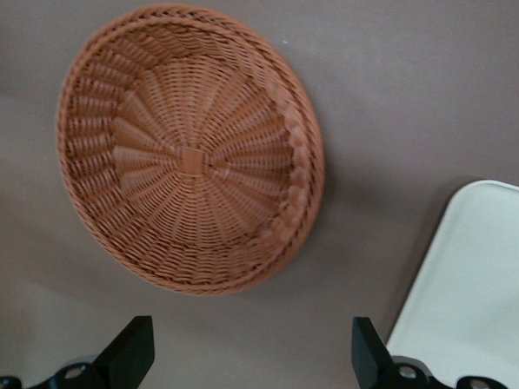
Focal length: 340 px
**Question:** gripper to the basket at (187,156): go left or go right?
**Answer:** left

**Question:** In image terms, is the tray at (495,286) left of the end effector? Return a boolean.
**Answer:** false

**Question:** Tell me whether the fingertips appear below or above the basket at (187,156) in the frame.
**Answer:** below

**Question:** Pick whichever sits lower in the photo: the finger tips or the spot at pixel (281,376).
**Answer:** the spot at pixel (281,376)

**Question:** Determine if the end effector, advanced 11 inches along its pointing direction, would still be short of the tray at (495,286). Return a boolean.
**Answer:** false

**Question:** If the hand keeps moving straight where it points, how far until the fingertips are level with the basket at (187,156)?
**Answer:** 23.0 centimeters

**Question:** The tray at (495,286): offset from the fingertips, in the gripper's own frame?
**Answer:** right by 24.5 centimeters, down by 5.9 centimeters, forward by 19.0 centimeters

